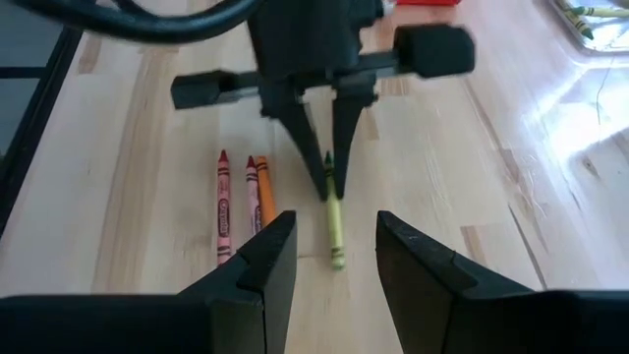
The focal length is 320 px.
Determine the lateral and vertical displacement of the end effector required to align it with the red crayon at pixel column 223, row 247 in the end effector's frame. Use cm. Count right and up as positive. -6.8, -6.2
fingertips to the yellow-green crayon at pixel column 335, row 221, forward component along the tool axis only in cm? 10.1
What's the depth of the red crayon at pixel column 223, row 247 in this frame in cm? 20.9
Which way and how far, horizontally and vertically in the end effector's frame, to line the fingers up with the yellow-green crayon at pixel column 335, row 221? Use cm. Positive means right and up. 0.6, -5.2
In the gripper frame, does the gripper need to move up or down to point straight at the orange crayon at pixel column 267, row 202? down
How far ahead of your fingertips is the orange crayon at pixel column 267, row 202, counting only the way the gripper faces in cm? 11.1
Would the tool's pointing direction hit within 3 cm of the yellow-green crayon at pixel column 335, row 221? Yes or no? no
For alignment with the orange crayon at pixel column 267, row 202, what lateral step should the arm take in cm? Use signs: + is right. -4.2
